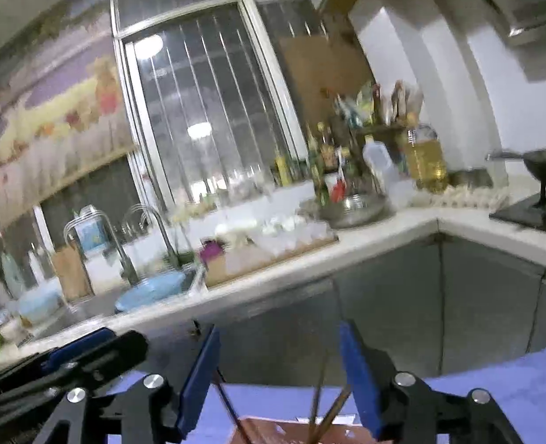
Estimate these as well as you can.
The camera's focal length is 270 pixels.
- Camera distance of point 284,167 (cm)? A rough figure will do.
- approx. 121 cm
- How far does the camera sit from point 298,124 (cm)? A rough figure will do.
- approx. 124 cm
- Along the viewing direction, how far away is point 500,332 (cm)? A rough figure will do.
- approx. 49 cm
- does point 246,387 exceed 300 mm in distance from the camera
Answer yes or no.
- yes
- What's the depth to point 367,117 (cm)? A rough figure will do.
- approx. 102 cm
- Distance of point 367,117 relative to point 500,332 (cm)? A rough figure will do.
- approx. 91 cm
